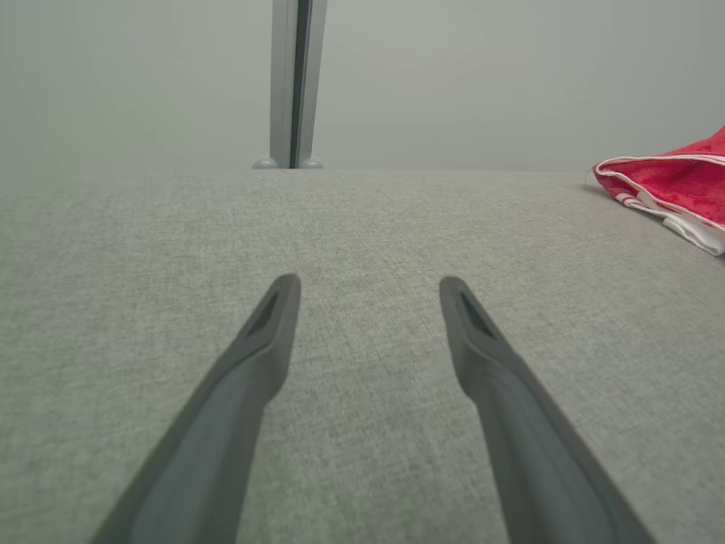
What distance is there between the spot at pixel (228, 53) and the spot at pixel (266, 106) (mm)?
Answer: Approximately 79 millimetres.
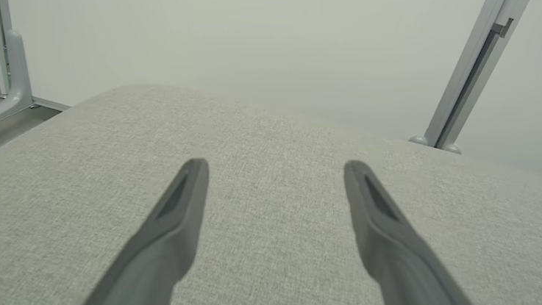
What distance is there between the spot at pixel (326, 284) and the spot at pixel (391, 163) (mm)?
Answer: Approximately 193 millimetres.
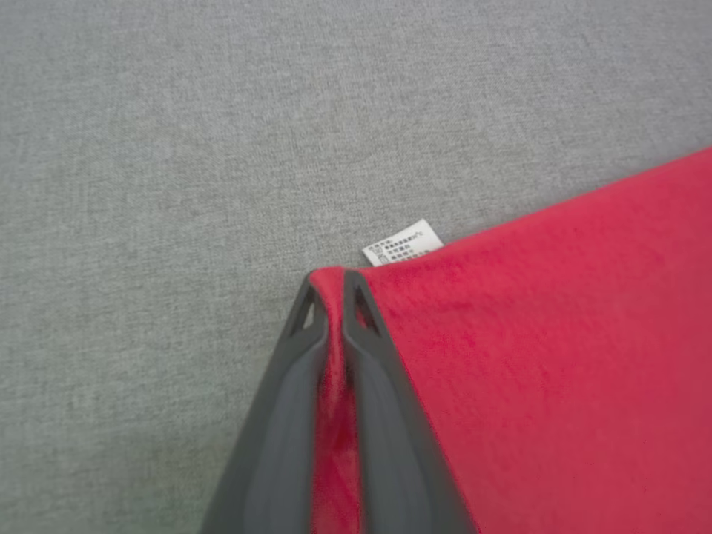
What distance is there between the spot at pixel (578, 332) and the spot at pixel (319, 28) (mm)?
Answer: Approximately 173 millimetres.
